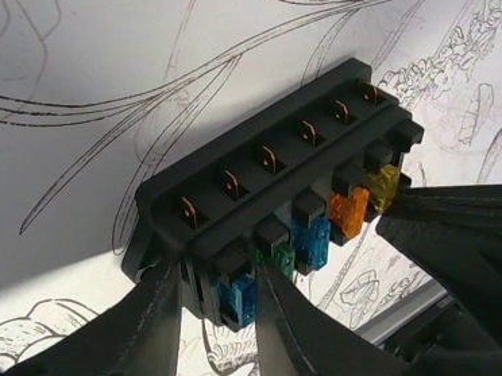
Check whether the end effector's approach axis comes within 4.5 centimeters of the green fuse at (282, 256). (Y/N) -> Y
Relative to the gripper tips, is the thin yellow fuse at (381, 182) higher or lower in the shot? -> higher
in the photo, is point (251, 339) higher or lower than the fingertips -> lower
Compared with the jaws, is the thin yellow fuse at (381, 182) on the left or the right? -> right
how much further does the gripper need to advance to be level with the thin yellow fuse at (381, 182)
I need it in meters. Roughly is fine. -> 0.03 meters
